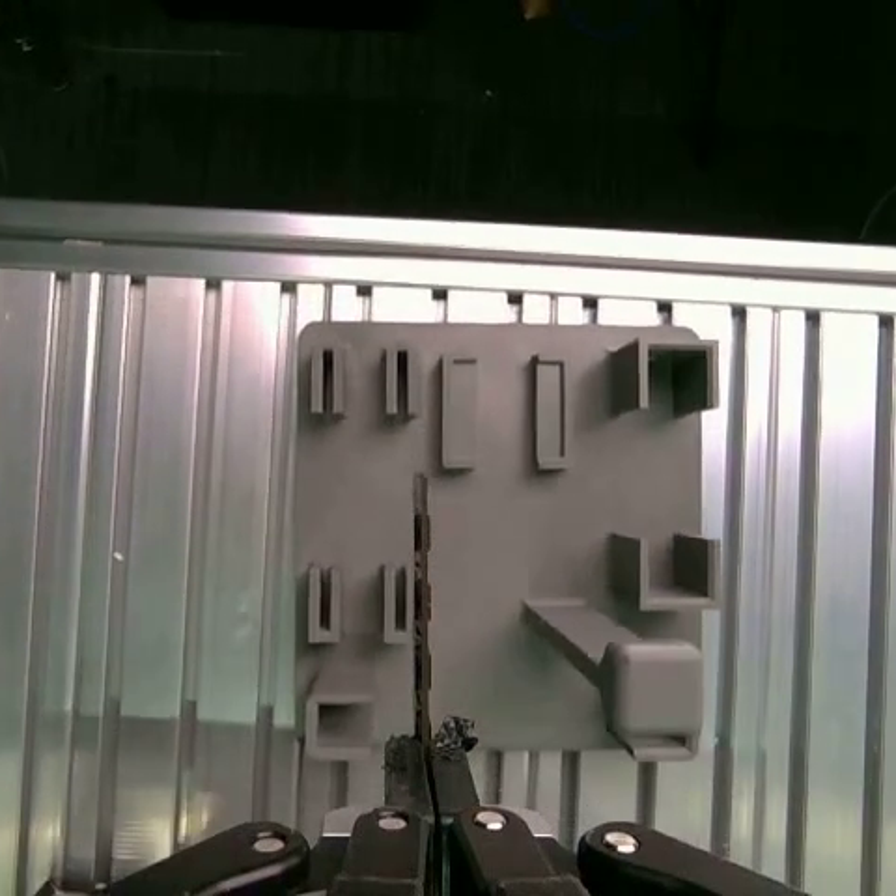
Q: Camera-to-grey fixture block at 547,476 range?
A: around 0.376 m
Q: How about the grey fixture block at 547,476, does it exceed 0.3 m across?
A: no
